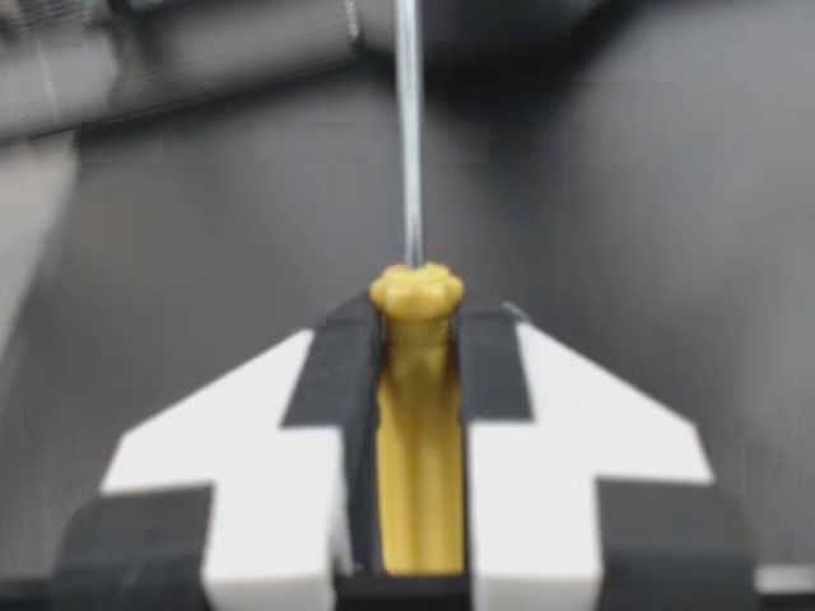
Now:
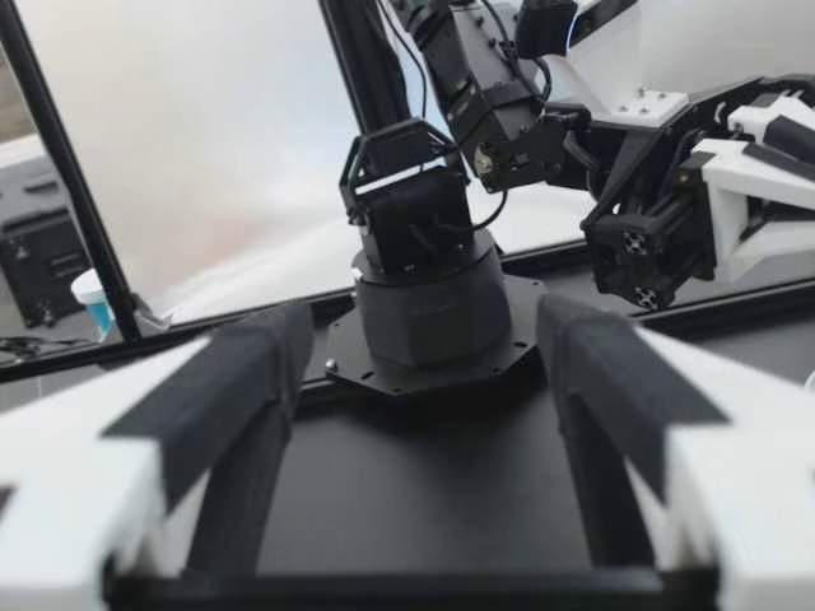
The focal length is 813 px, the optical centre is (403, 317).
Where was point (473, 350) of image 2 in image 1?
[530, 19]
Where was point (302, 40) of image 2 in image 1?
out of view
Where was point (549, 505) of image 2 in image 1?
[626, 201]
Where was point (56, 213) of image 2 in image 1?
out of view
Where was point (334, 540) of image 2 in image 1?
[371, 246]
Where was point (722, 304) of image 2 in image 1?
out of view
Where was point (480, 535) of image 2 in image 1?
[543, 237]
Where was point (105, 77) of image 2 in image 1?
out of view
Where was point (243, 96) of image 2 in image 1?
out of view
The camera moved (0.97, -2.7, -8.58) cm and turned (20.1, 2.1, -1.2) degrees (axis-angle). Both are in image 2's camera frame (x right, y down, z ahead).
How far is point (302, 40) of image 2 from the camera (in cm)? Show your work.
Same point in image 1: out of view, so can't triangulate
Depth ≈ 81.5 cm
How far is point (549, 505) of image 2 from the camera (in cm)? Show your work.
Same point in image 1: (626, 201)
Lens distortion: small
Corrected for the turn = (626, 201) rotated by (-20.1, -2.1, 1.2) degrees = (596, 494)
Disparity in x = 596 - 549 = 47 px
Pixels from centre = 596 - 403 = 193 px
Depth = (focal length × move right - pixels from centre × move ahead) / disparity = (813 × 0.97 - 193 × (-8.58)) / 47 = (788.61 - (-1655.94)) / 47 = 2444.55 / 47 = 52.0 cm
